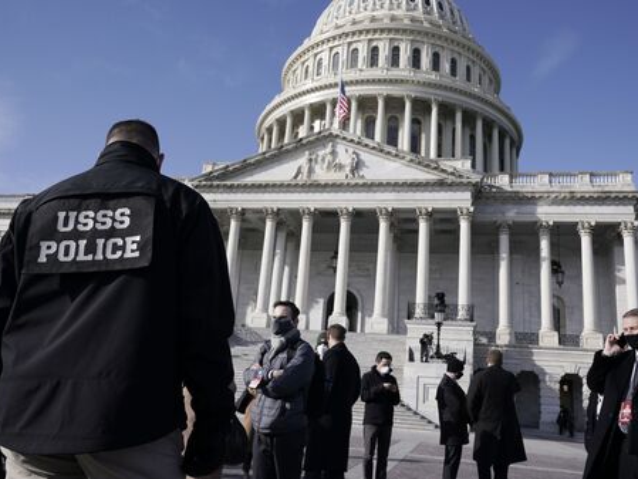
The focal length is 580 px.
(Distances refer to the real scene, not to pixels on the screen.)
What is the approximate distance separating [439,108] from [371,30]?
37.6ft

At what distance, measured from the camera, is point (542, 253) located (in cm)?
3417

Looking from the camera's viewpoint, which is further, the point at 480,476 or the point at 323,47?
the point at 323,47

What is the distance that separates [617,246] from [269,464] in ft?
112

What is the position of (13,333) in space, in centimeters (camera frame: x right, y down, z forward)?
(-154, 47, 294)

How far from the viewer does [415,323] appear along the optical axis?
28.4 meters

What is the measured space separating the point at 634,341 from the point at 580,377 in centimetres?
2814

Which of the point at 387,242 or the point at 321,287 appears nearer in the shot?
the point at 387,242

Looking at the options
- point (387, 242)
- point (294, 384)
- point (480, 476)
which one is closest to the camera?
point (294, 384)

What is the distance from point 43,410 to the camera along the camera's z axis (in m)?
2.70

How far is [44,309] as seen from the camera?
115 inches

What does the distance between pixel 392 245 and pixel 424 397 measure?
16214 mm

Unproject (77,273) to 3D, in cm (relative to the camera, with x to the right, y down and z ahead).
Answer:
(-120, 17, 292)

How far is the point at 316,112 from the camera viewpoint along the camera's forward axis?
57.2 meters

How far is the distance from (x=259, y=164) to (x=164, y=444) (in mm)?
35910

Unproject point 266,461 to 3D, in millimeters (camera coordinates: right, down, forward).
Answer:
(-572, 2416, 6341)

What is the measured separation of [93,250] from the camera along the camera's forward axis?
2918 millimetres

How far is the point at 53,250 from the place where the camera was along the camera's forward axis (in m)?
2.99

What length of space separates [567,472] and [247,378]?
9314 mm

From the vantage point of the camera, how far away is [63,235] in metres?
3.00

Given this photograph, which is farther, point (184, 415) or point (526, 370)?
point (526, 370)

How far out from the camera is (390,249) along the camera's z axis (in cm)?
3594

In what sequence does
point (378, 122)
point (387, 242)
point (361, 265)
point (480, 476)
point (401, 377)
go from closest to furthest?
1. point (480, 476)
2. point (401, 377)
3. point (387, 242)
4. point (361, 265)
5. point (378, 122)
